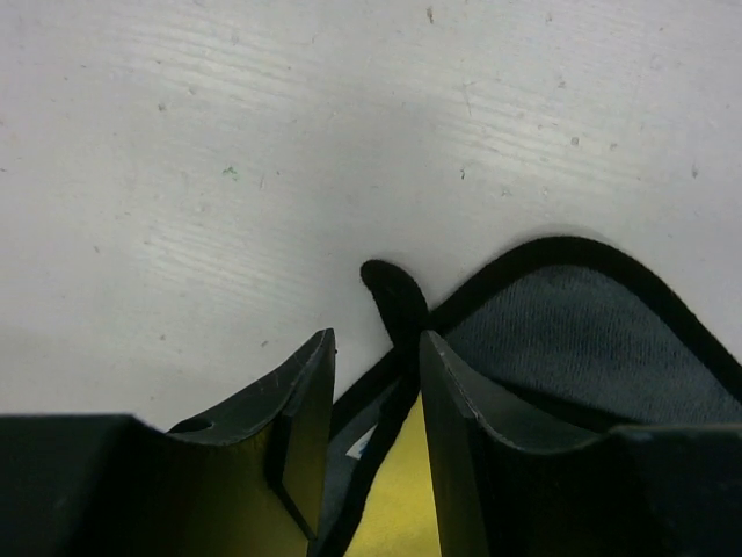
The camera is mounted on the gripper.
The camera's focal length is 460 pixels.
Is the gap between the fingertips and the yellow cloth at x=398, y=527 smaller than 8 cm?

no

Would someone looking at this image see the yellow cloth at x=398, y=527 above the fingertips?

no

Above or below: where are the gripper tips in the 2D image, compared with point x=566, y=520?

above

